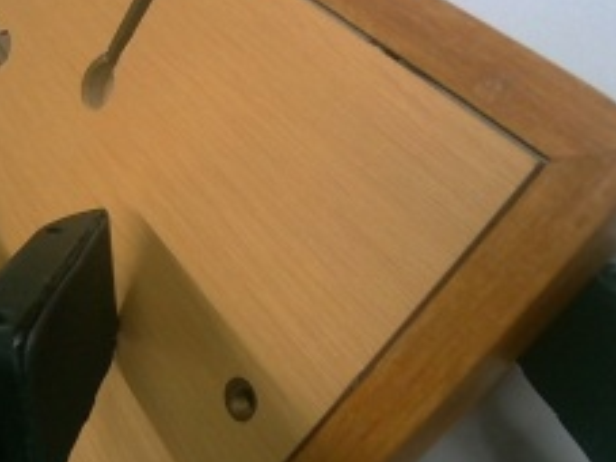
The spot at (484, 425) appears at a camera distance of 4.6 inches.
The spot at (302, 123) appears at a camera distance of 3.6 inches.
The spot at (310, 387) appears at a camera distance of 3.4 inches.
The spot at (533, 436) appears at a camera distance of 4.5 inches.
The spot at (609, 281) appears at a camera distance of 2.8 inches.
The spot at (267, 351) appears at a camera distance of 3.6 inches.
